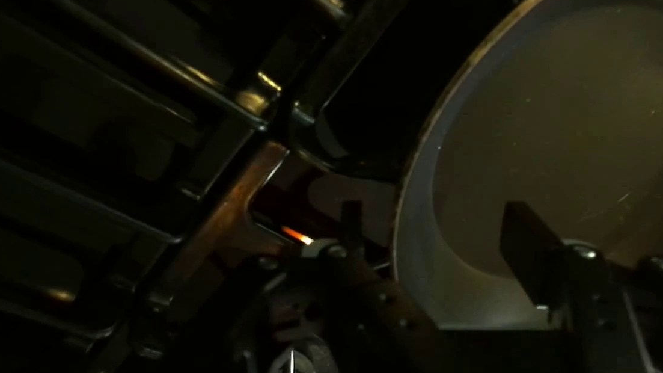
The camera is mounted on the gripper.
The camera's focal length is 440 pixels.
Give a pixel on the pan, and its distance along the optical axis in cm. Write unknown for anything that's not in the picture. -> (564, 138), 19.4 cm
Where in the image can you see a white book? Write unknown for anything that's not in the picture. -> unknown
